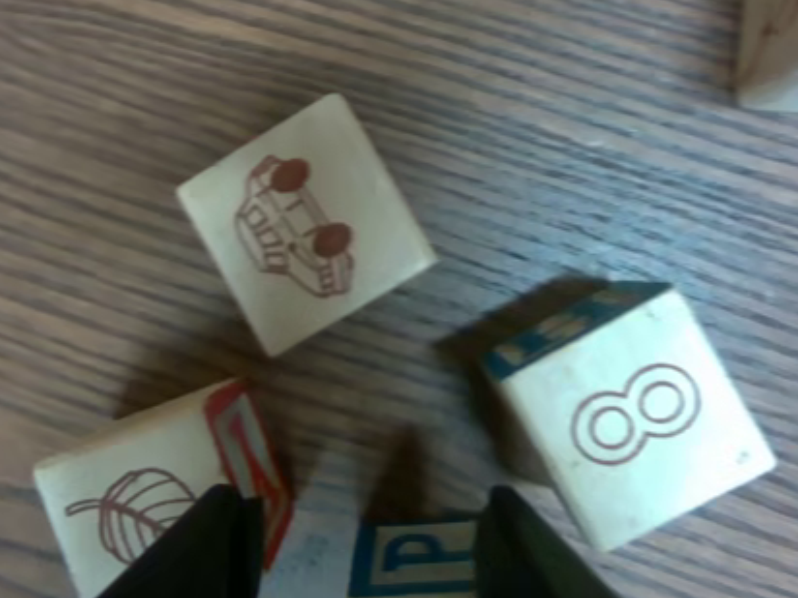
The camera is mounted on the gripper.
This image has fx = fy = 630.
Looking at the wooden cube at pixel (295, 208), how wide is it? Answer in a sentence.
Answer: I'd say 1.2 inches.
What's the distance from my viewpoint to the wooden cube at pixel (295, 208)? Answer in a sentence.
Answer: It's 3.8 inches away.
